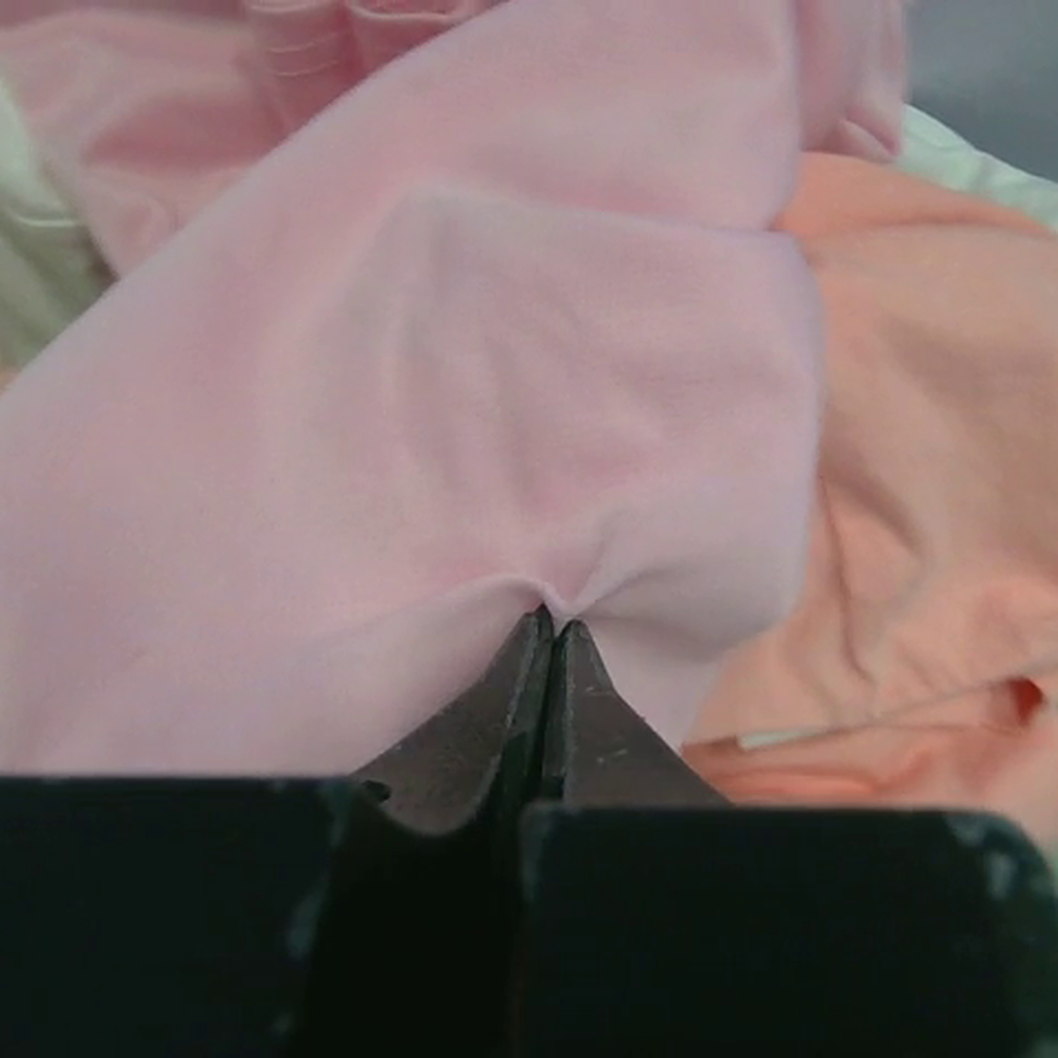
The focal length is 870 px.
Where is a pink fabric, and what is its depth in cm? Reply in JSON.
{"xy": [474, 364], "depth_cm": 15.2}
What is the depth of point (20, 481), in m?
0.132
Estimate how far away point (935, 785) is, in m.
0.233
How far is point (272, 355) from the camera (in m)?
0.148
